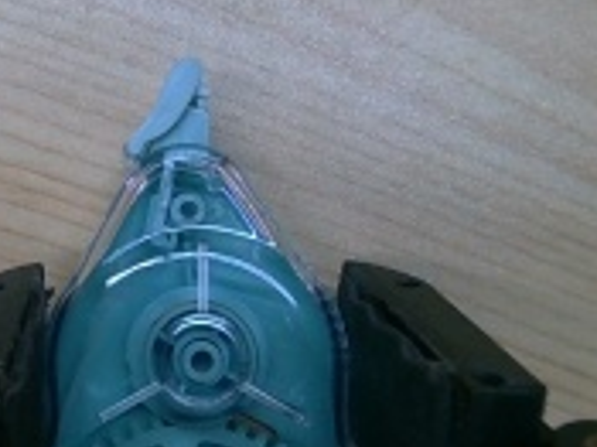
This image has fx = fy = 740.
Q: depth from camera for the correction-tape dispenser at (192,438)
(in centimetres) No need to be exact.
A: approximately 8 cm
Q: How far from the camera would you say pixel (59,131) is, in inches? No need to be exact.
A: approximately 4 in
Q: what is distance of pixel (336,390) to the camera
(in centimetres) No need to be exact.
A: approximately 9 cm
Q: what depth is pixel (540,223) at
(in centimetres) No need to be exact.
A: approximately 12 cm
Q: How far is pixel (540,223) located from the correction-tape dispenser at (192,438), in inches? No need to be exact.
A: approximately 3 in
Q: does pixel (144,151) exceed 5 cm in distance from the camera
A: yes
